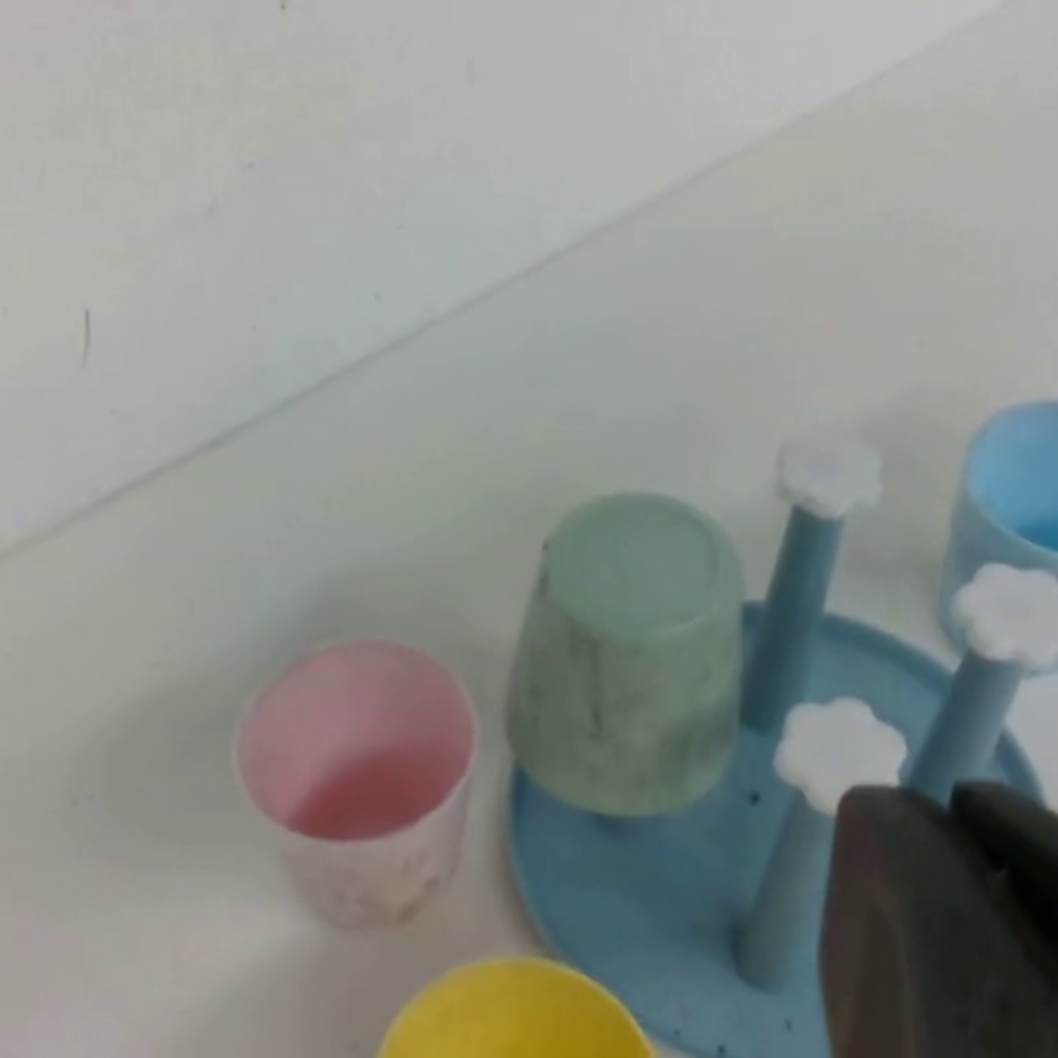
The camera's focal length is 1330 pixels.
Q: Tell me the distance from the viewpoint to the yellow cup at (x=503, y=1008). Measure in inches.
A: approx. 15 in
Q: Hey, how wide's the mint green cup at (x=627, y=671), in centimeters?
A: approx. 7 cm
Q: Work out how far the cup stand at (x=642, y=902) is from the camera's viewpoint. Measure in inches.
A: approx. 19 in
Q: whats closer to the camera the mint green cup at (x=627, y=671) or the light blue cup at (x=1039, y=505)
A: the mint green cup
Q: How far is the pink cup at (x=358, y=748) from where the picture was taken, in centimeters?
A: approx. 48 cm
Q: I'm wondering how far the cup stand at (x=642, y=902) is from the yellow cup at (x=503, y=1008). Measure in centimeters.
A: approx. 10 cm
